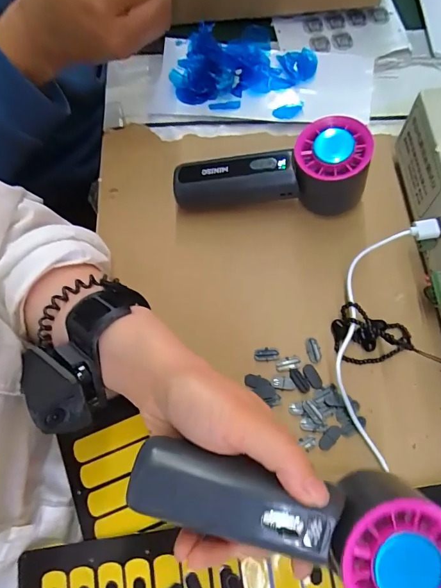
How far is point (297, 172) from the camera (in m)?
0.280
